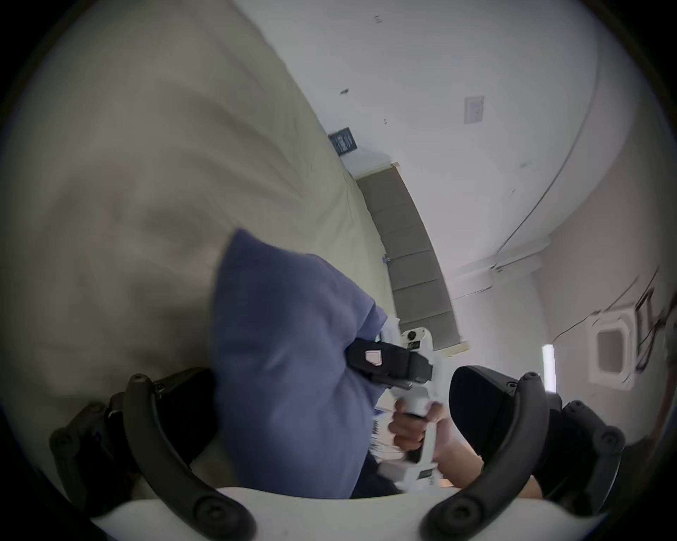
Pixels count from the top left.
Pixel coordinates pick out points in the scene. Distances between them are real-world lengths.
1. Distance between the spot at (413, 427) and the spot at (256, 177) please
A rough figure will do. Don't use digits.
fourteen inches
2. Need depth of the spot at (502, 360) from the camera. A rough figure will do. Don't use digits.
eighty-seven inches
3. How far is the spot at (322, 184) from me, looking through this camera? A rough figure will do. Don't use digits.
seventeen inches
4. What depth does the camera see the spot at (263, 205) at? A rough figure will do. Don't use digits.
seven inches
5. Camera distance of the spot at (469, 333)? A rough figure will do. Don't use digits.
ninety-nine inches
